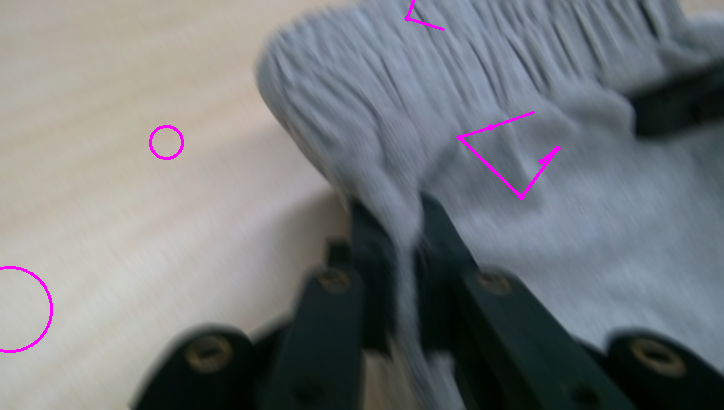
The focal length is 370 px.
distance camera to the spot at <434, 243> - 8.0 centimetres
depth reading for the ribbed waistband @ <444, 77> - 11.1 centimetres
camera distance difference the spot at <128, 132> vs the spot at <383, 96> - 6.5 centimetres
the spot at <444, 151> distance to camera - 10.5 centimetres
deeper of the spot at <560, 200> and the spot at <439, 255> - the spot at <560, 200>
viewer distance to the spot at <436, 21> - 11.8 centimetres
